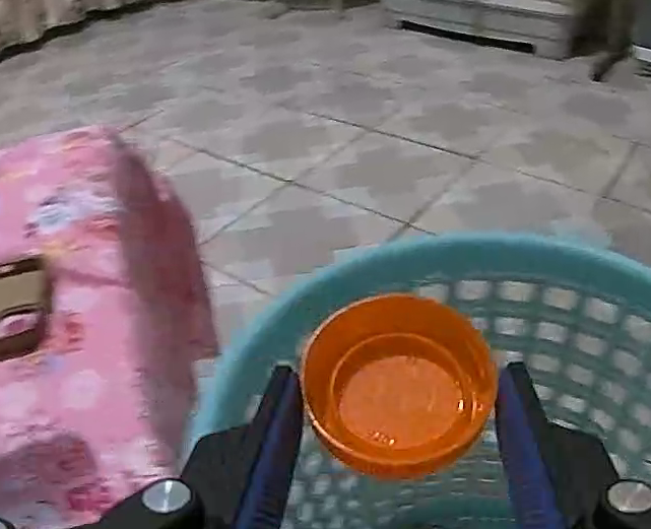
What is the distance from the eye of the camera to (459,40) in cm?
205.4

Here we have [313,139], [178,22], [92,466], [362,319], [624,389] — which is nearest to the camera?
[362,319]

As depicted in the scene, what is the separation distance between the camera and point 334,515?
1.154ft

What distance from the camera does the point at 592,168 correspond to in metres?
1.316

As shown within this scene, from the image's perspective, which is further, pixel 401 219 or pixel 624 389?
pixel 401 219

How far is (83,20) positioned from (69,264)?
284.7 cm

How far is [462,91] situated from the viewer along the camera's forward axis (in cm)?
169.6

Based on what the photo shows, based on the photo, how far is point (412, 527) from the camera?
1.239ft

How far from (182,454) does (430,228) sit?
0.950m

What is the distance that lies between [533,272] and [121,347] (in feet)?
0.712

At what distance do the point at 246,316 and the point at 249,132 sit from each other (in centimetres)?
68.6

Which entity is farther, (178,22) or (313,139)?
(178,22)

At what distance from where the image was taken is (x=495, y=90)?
5.517 ft

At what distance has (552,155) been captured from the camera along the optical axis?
1366 millimetres

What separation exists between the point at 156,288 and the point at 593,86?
162.2cm

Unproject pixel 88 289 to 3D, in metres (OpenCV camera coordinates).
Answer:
(-0.139, 0.016, 0.350)

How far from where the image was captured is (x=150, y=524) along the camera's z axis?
2.89 inches

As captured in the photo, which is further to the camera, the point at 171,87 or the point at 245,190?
the point at 171,87

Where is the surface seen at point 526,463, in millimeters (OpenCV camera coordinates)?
(31, 32, 92)

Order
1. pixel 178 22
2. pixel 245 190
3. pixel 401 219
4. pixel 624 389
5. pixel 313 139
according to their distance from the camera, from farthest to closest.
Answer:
pixel 178 22 > pixel 313 139 > pixel 245 190 > pixel 401 219 > pixel 624 389

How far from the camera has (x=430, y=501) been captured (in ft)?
1.270

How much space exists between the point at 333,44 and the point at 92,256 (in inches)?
74.85

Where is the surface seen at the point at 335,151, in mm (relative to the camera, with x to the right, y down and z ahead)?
(22, -264, 1460)
